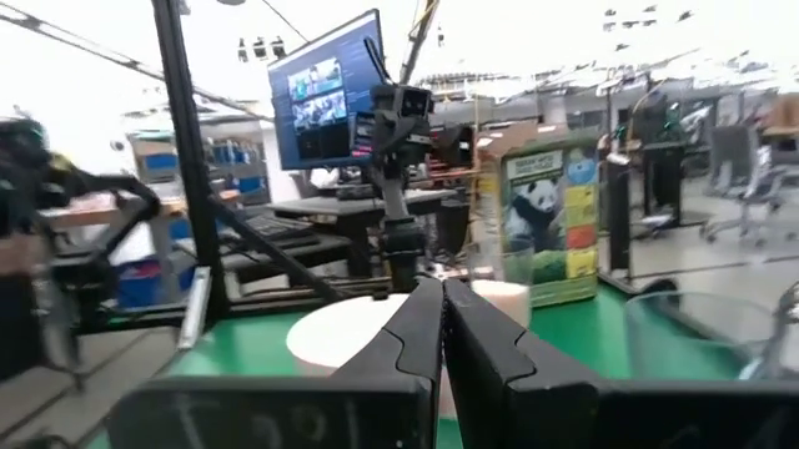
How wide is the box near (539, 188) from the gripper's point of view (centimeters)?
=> 18.1 cm
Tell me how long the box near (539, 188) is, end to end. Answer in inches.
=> 11.2 in
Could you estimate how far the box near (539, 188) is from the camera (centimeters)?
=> 61.8 cm
